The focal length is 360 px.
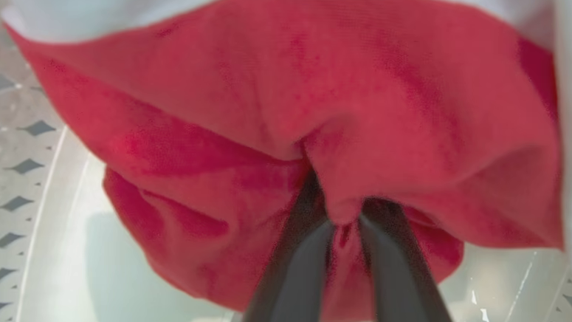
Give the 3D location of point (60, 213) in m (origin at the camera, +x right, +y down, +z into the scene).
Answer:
(-0.069, 0.016, 0.122)

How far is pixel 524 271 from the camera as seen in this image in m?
0.153

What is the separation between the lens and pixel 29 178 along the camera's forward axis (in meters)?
0.106

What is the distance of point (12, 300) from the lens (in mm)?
117

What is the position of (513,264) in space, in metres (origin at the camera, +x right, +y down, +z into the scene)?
(0.102, 0.047, 0.152)

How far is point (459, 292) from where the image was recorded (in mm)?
159

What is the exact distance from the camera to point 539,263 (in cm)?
14.8

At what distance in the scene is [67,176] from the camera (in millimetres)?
119

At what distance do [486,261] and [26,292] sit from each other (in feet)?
0.560

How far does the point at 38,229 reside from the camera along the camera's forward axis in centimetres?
11.6

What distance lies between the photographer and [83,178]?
12.4 centimetres

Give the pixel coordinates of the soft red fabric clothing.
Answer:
(381,94)
